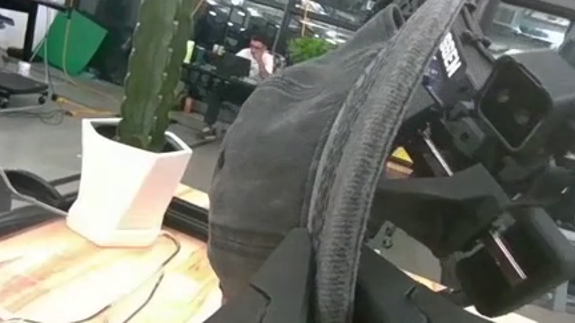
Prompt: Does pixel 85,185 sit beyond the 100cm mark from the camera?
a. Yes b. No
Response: b.

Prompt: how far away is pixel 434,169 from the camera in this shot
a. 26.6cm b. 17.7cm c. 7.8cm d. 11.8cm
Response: a.

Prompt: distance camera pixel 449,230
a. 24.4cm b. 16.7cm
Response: a.

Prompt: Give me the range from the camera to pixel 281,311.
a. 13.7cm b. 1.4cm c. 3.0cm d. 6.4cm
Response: d.

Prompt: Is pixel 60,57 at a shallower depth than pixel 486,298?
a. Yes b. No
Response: b.

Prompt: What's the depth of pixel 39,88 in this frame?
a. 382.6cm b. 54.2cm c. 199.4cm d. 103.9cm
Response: a.

